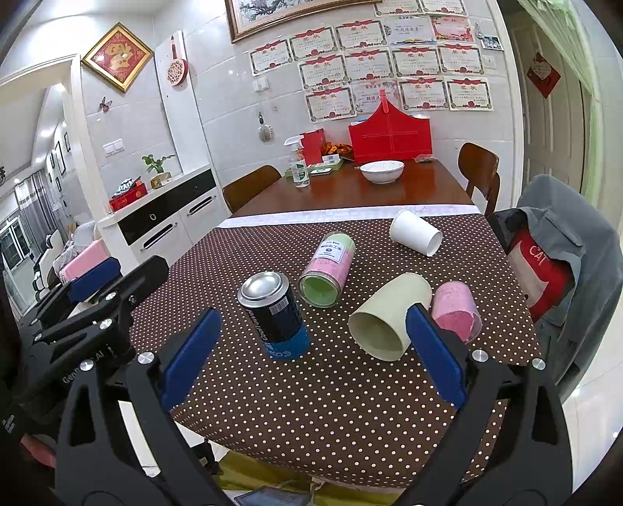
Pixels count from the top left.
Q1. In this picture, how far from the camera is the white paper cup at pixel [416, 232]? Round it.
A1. approx. 41 centimetres

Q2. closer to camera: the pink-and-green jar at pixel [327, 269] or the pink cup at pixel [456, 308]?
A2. the pink cup

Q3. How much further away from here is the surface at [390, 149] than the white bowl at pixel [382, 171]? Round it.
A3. approx. 31 centimetres

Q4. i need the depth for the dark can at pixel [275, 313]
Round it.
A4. approx. 26 centimetres

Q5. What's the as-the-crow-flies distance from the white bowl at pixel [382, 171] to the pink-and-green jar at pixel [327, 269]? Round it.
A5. approx. 56 centimetres

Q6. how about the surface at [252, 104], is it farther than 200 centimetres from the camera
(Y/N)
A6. N

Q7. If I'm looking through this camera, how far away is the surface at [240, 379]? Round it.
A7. approx. 28 centimetres

